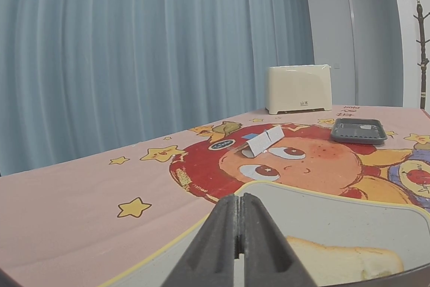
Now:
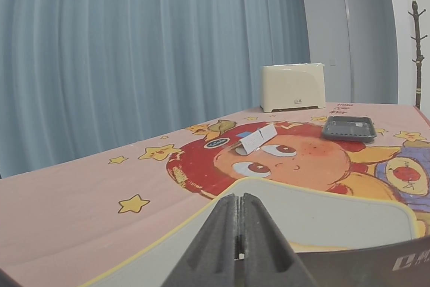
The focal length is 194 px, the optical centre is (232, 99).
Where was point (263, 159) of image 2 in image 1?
[271, 162]
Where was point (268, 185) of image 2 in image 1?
[277, 188]
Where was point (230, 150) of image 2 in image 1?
[236, 152]
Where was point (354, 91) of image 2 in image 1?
[358, 95]
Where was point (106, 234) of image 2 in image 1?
[105, 240]
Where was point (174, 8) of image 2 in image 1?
[179, 9]
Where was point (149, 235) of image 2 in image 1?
[151, 242]
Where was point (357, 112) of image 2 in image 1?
[365, 115]
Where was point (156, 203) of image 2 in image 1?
[158, 207]
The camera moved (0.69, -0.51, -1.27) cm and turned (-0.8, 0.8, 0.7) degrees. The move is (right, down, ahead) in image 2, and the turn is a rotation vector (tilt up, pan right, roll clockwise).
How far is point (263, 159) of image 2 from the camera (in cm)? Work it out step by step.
Same point in image 1: (271, 162)
Lens distortion: small
Corrected for the turn = (271, 162) rotated by (0.8, -0.8, -0.7) degrees = (269, 158)
Shift in x = 269 - 263 = 6 px, too small to triangulate
Depth ≈ 30.2 cm
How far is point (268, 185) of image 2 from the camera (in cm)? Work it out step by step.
Same point in image 1: (277, 188)
Lens distortion: too large to triangulate
Depth ≈ 22.2 cm
